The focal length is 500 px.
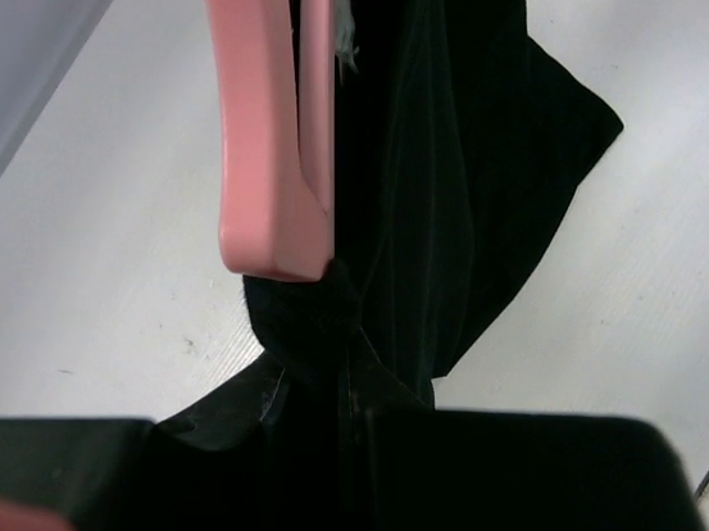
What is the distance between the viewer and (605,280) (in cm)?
41.4

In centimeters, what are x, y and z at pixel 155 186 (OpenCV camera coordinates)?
(-19.6, -7.8, 49.0)

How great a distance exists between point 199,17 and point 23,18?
0.563 ft

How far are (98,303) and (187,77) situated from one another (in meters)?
0.242

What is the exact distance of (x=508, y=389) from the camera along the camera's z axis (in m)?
0.415

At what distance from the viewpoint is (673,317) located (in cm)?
40.3

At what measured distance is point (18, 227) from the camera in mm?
510

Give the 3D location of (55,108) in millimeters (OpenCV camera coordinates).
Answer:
(-318, -167, 522)

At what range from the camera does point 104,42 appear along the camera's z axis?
1.713 ft

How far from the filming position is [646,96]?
0.429 metres

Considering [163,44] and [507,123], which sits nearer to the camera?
[507,123]

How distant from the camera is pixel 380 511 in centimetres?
3.1

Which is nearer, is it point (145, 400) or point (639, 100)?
point (639, 100)

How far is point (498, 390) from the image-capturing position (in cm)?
41.6

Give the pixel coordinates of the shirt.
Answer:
(448, 153)

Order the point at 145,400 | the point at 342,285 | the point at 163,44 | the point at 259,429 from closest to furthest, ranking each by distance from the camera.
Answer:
the point at 259,429 < the point at 342,285 < the point at 145,400 < the point at 163,44

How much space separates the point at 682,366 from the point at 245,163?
438 mm
